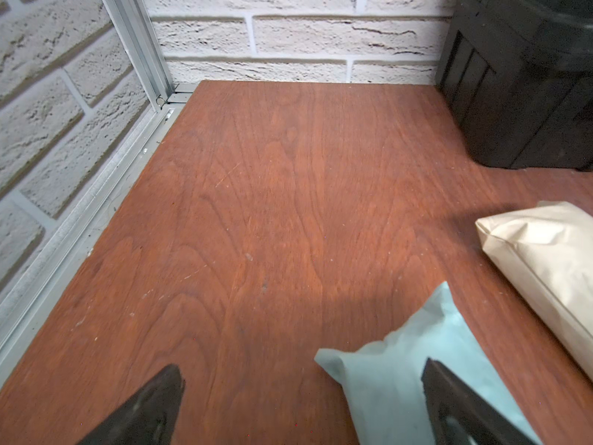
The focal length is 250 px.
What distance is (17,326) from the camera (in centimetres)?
18.2

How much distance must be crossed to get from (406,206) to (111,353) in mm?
243

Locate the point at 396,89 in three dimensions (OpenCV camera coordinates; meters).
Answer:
(0.143, -0.178, 0.357)

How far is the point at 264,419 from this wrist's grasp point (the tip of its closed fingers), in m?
0.066

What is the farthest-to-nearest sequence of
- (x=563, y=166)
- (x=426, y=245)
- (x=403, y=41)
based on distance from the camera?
1. (x=403, y=41)
2. (x=563, y=166)
3. (x=426, y=245)

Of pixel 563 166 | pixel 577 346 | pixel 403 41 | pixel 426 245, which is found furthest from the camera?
pixel 403 41

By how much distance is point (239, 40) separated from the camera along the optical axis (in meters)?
0.378

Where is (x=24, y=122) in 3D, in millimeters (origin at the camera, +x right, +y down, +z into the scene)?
(-246, -85, 237)

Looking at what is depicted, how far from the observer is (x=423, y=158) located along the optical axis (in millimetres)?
262

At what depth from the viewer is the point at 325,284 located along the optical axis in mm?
180

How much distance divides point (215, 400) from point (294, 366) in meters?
0.047

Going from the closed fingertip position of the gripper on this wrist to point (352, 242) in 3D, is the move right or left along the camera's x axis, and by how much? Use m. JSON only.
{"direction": "right", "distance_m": 0.042}

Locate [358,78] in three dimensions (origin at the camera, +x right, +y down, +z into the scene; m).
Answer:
(0.098, -0.210, 0.393)

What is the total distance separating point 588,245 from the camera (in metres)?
0.136

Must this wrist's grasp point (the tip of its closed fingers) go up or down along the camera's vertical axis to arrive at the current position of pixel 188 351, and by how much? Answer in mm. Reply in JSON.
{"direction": "down", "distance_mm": 24}

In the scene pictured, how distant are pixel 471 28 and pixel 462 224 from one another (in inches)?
7.65

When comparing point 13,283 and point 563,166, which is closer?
point 13,283

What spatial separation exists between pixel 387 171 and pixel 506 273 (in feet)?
0.426

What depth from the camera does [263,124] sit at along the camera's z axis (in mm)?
313

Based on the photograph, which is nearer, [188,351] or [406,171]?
[188,351]

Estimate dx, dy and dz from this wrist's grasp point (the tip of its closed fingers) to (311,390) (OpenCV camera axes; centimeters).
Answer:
(0.5, 3.8, 4.7)

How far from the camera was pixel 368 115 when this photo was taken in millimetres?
317

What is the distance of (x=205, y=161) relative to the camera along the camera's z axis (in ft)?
0.907

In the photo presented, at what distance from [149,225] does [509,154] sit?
335 mm

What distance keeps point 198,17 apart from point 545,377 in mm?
510

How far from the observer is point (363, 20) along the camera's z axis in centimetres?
34.6

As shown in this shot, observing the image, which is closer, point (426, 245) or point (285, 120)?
point (426, 245)
